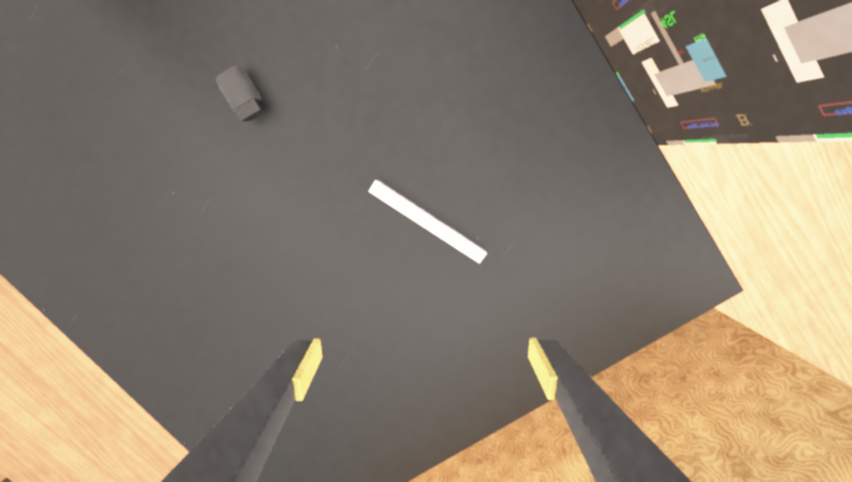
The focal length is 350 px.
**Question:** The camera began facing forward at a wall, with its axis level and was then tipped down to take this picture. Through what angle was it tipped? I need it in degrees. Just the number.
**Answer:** 75

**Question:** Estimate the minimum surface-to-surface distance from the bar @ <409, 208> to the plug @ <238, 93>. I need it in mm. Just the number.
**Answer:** 112

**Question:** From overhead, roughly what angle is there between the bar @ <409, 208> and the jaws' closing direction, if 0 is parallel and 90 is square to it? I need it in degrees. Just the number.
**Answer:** 33

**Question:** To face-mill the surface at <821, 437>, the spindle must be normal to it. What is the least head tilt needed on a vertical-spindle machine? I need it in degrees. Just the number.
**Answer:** 90

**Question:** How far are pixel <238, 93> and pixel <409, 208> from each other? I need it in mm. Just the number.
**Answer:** 172

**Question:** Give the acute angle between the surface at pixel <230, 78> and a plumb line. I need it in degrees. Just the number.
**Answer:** 88

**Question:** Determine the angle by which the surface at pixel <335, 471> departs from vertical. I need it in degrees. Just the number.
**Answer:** 90

